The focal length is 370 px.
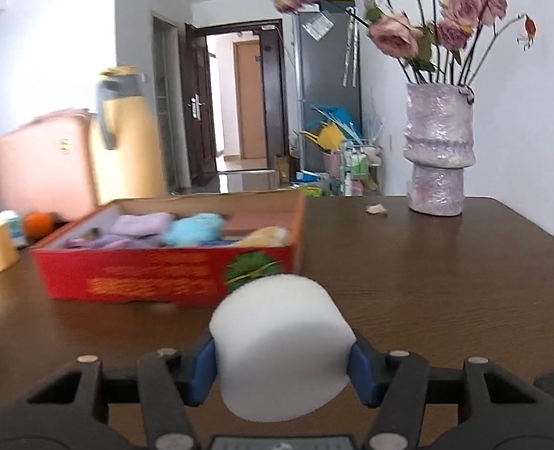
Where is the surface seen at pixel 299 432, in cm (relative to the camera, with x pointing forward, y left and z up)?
(21.7, -1.5, -13.9)

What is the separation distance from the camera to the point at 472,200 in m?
0.710

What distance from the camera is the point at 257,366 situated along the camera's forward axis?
0.379 feet

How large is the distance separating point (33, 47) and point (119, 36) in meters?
0.914

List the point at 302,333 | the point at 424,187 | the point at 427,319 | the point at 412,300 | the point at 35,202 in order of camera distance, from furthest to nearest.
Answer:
the point at 35,202
the point at 424,187
the point at 412,300
the point at 427,319
the point at 302,333

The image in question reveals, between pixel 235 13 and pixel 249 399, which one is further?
pixel 235 13

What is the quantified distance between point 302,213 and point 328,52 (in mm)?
2877

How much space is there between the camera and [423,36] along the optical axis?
43.4cm

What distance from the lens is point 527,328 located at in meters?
0.288

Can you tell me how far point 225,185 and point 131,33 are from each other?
2.105 metres

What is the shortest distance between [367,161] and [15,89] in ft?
10.544

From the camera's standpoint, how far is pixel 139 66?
9.883 feet

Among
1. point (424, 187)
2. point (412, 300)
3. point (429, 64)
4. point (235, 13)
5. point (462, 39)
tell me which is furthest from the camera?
point (235, 13)

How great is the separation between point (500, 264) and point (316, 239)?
0.274 meters

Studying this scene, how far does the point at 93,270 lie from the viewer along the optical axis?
0.379 m

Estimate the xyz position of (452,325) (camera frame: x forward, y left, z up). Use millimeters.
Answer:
(313, -170, -94)

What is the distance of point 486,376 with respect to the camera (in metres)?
0.081

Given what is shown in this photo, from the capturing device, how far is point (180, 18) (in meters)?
3.945

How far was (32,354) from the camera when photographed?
0.297 m

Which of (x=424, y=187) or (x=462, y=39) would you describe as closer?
(x=462, y=39)

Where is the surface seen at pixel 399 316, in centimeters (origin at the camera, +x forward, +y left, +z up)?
(33.9, -12.1, -8.9)

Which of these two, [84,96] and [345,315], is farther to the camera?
[84,96]

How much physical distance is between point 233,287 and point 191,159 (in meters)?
4.178
